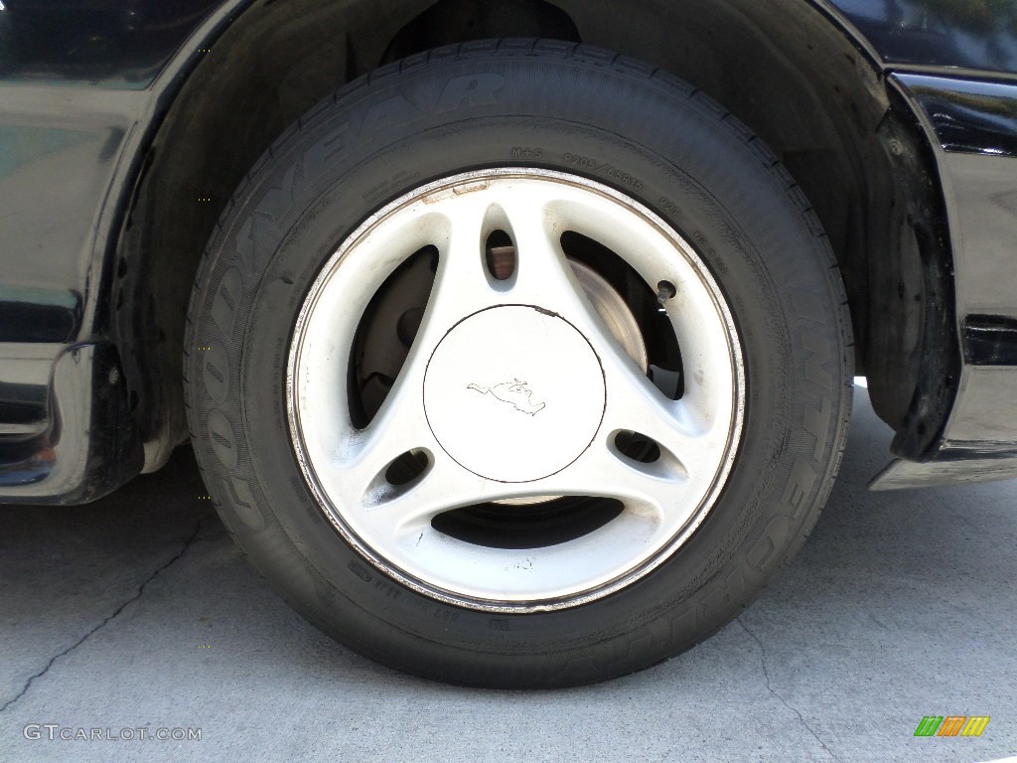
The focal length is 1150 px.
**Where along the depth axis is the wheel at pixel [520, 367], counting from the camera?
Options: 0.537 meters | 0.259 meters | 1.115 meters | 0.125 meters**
1.115 meters

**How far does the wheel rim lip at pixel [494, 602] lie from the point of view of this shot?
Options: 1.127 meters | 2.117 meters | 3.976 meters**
1.127 meters

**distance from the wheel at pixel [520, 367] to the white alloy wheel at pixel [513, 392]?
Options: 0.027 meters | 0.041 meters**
0.027 meters

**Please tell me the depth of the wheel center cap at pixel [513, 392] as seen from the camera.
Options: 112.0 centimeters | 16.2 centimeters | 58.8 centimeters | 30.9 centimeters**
112.0 centimeters

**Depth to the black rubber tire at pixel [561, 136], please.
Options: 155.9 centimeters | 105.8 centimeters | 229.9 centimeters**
105.8 centimeters

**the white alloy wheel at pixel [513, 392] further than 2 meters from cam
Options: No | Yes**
No

